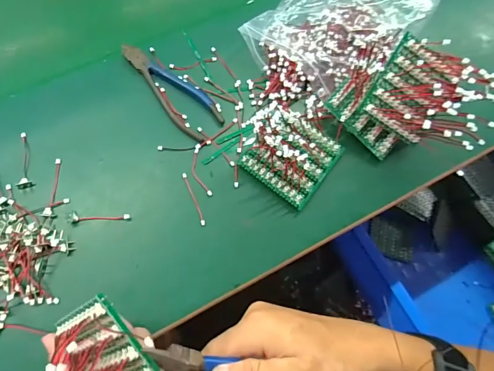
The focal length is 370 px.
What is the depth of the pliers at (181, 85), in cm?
41.1
